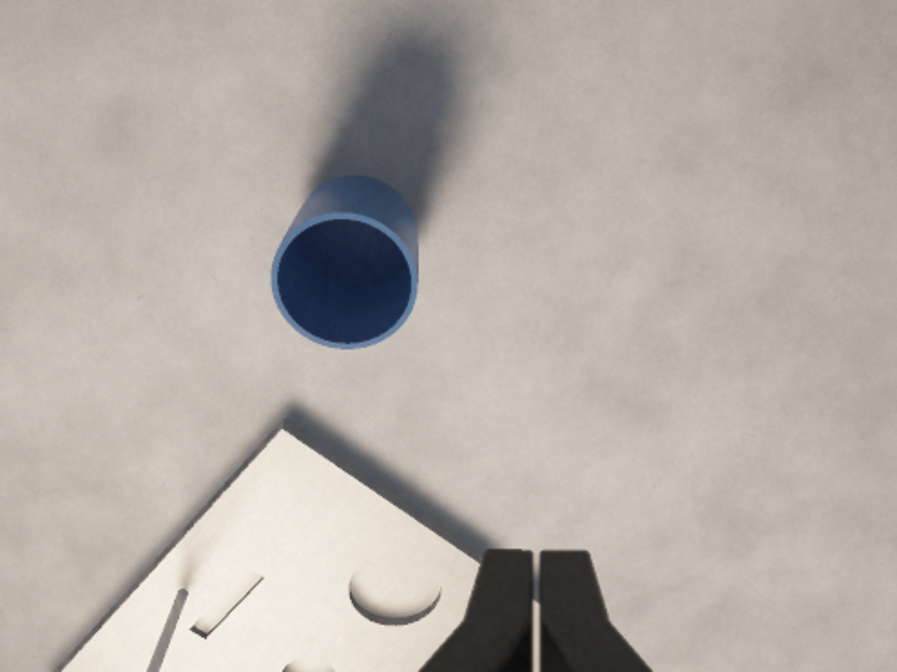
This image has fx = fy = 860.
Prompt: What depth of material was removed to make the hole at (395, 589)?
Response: 0.6 centimeters

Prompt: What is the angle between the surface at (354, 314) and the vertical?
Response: 1°

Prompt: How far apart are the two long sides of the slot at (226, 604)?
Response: 1.0 centimeters

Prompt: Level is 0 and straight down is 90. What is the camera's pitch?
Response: 67°

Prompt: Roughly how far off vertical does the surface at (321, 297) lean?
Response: 1°

